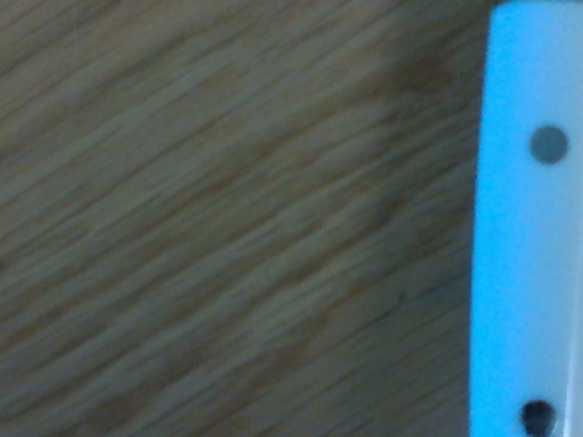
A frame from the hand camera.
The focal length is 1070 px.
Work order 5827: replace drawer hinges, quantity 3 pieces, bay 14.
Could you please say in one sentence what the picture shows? The picture shows a wood-grained surface with a smooth white, blue-tinted object, which looks like a handle, along the right edge.
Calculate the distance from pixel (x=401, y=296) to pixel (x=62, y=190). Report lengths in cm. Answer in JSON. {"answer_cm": 5.0}
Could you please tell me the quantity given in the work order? 3 pieces
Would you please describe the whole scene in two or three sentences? A brown surface with diagonal wood grain fills most of the slightly blurry view. Along the right side is part of a long, smooth, pale object with a bright blue tint and two dark round spots, which looks like a handle. Nothing else is clearly visible on the surface.
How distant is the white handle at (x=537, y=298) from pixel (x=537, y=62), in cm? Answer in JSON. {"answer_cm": 3.0}
